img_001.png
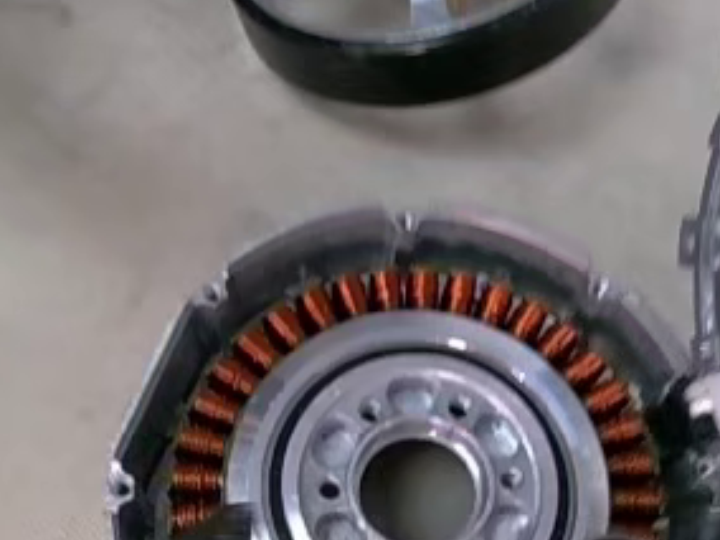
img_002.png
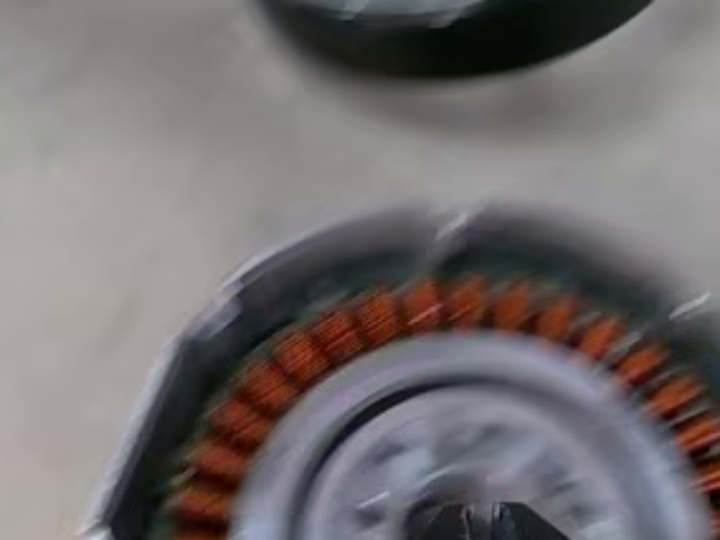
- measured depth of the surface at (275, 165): 0.169 m
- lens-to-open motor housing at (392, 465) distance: 0.124 m
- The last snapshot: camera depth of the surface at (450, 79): 0.155 m
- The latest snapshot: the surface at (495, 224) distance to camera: 0.138 m
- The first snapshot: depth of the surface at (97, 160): 0.199 m
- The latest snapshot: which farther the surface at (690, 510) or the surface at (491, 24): the surface at (491, 24)
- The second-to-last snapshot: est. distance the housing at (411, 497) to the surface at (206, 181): 0.079 m
